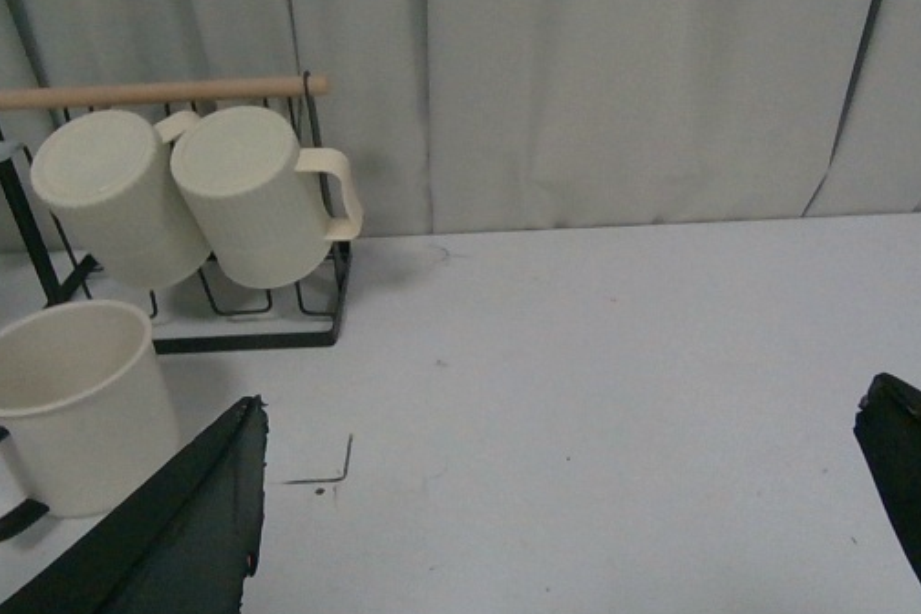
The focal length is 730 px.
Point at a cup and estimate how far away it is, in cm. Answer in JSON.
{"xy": [64, 421], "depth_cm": 35.2}
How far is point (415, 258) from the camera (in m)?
0.618
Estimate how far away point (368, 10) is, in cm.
52.0
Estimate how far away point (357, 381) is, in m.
0.491
